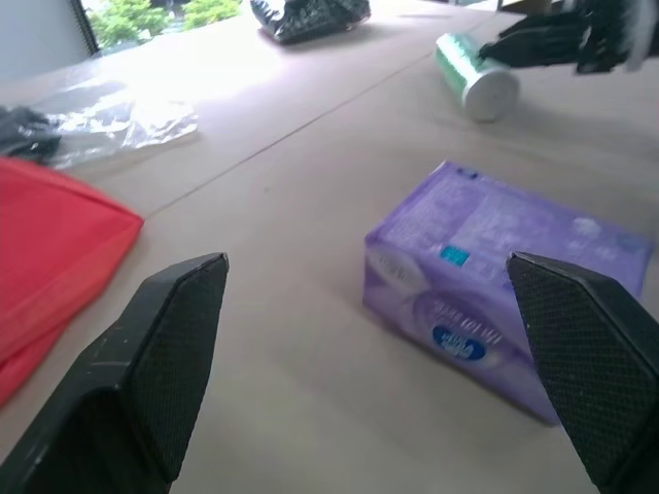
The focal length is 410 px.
- Tell me which of the pouch and the cylinder is more distant from the lens.
- The cylinder, I'd say.
- Check whether the width of the cylinder is under 30 millimeters.
- Nope.
- So how far is the pouch from the cylinder in mm? No need to be exact.
- Just about 383 millimeters.
